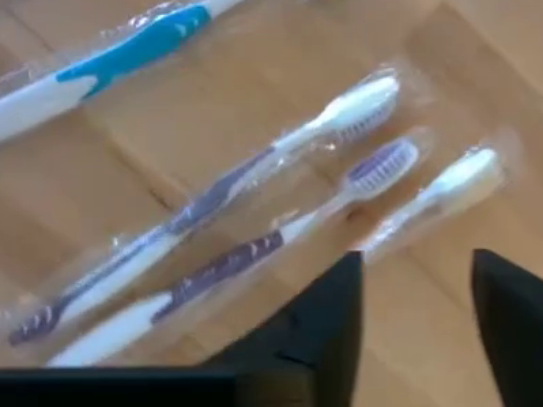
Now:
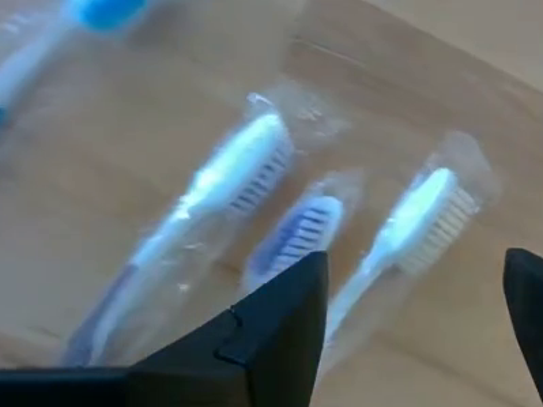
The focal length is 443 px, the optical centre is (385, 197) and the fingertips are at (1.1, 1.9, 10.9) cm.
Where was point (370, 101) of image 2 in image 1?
[455, 89]
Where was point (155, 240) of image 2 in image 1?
[289, 138]
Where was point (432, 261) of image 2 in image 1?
[461, 211]
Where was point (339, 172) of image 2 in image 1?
[422, 129]
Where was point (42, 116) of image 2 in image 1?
[236, 34]
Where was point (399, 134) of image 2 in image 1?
[468, 116]
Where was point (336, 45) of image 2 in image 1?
[443, 45]
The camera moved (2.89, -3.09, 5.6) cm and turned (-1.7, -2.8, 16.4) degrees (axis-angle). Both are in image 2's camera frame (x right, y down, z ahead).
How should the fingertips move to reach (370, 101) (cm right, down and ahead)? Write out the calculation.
Same point in image 1: (455, 89)
Lens distortion: small
With the camera's turn undone = (455, 89) rotated by (1.7, 2.8, -16.4) degrees = (442, 56)
Disparity in x = 442 - 370 = 72 px
Pixels from centre = 442 - 385 = 57 px
Depth = (focal length × move right - pixels from centre × move ahead) / disparity = (443 × 2.89 - 57 × 5.6) / 72 = (1280.27 - 319.2) / 72 = 961.07 / 72 = 13.3 cm
Right of the camera = (x - centre x) × depth / focal length = (370 - 385) × 13.3 / 443 = -0.5 cm
Down from the camera = (y - centre y) × depth / focal length = (101 - 197) × 13.3 / 443 = -2.9 cm
Offset = (right, down, depth) - fingertips = (-0.5, -2.9, 13.3) - (1.1, 1.9, 10.9) = (-1.6, -4.8, 2.4) cm
Between the fingers? no
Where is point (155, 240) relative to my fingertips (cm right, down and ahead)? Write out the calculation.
Same point in image 1: (289, 138)
Lens distortion: small
With the camera's turn undone = (289, 138) rotated by (1.7, 2.8, -16.4) degrees = (296, 152)
Disparity in x = 296 - 155 = 141 px
Pixels from centre = 296 - 385 = -89 px
Depth = (focal length × move right - pixels from centre × move ahead) / disparity = (443 × 2.89 - (-89) × 5.6) / 141 = (1280.27 - (-498.4)) / 141 = 1778.67 / 141 = 12.6 cm
Right of the camera = (x - centre x) × depth / focal length = (155 - 385) × 12.6 / 443 = -6.5 cm
Down from the camera = (y - centre y) × depth / focal length = (240 - 197) × 12.6 / 443 = 1.2 cm
Offset = (right, down, depth) - fingertips = (-6.5, 1.2, 12.6) - (1.1, 1.9, 10.9) = (-7.6, -0.7, 1.7) cm
Between the fingers? no
